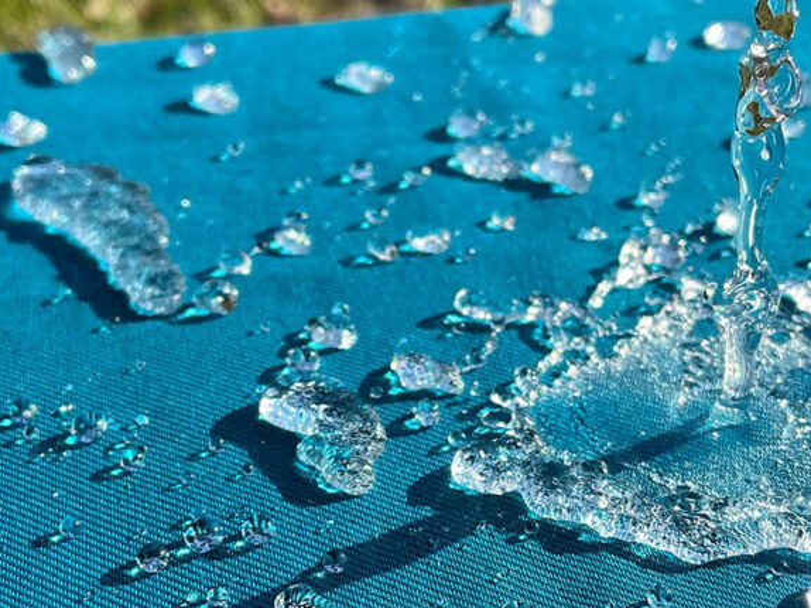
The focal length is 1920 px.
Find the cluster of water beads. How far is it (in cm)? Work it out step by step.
Pixel: (106, 228)
Edges: (28, 160), (182, 296)
Span in the image = sqrt((182 - 28)^2 + (296 - 160)^2) = 205 px
Real span ≈ 2.1 cm
Distance = focal length * real span / span in the image = 1920 * 2.1 / 205 = 19.7 cm
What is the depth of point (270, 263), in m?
0.187
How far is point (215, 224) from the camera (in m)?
0.193
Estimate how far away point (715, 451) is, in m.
0.164
